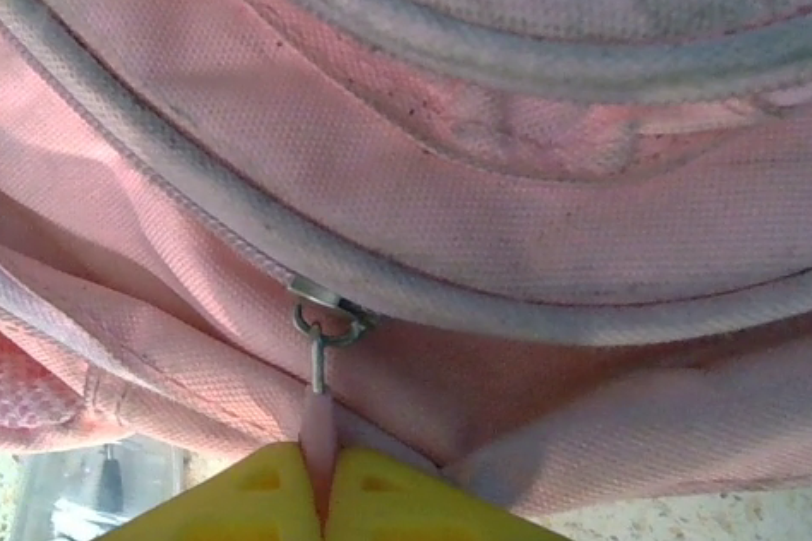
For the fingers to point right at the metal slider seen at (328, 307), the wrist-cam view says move up.
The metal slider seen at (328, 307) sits 9.4 centimeters from the camera.
